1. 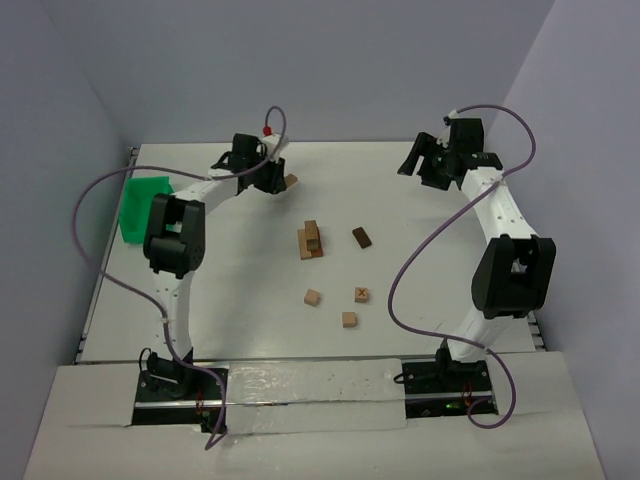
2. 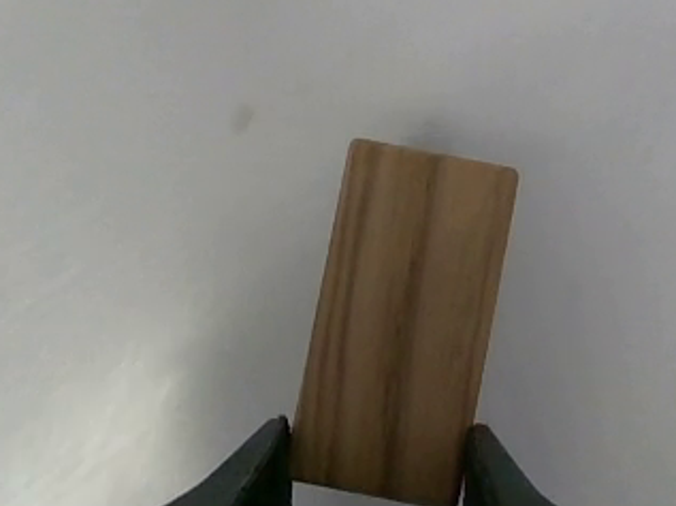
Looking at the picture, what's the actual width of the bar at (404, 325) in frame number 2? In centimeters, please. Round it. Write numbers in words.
Three centimetres.
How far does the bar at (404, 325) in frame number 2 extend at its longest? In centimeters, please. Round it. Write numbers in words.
Five centimetres.
